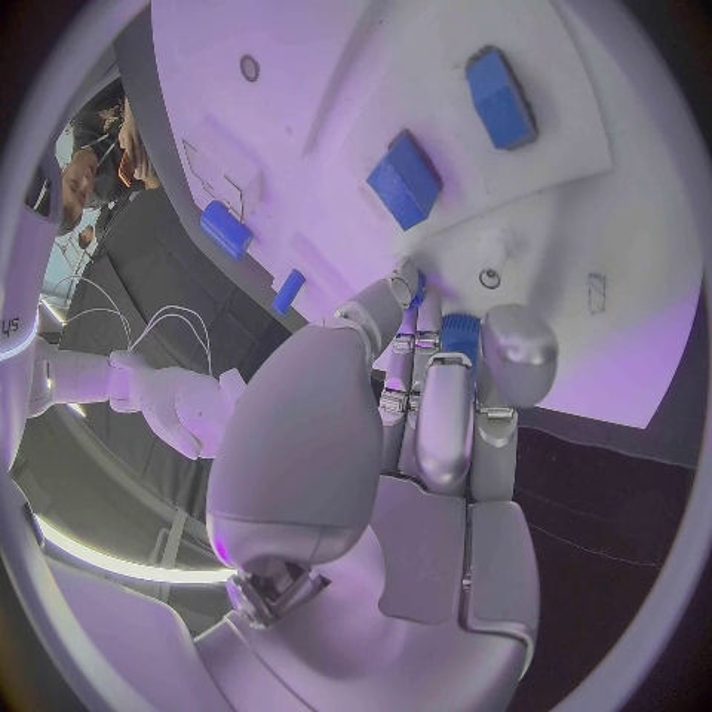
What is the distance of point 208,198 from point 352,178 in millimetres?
230

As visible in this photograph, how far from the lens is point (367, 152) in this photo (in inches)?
2.74

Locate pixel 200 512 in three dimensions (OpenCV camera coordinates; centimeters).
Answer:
(-89.0, 69.1, 79.3)

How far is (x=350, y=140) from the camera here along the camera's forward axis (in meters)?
0.069

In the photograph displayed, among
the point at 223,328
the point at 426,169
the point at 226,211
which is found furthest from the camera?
the point at 223,328

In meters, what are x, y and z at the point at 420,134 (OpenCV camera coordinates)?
(0.021, -0.062, 0.052)

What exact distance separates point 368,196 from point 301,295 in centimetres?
16.5

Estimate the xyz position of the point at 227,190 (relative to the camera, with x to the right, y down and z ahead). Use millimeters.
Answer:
(-101, -102, 114)

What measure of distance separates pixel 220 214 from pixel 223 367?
93.2 cm

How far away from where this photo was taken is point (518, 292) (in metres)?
0.080

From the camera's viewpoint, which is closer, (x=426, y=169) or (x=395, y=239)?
(x=426, y=169)

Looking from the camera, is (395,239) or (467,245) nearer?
(467,245)

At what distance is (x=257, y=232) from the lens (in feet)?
0.629

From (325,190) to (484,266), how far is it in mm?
90

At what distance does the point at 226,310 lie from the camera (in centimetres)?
91.3

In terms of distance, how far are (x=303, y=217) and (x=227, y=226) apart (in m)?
0.120

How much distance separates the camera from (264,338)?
3.312 feet

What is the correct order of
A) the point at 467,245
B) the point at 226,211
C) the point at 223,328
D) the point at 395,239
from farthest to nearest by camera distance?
the point at 223,328, the point at 226,211, the point at 395,239, the point at 467,245

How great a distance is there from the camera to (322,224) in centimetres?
12.7

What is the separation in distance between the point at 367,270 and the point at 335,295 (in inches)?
2.22

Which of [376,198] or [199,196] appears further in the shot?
[199,196]

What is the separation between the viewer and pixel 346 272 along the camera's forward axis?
0.160m

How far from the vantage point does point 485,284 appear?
74mm
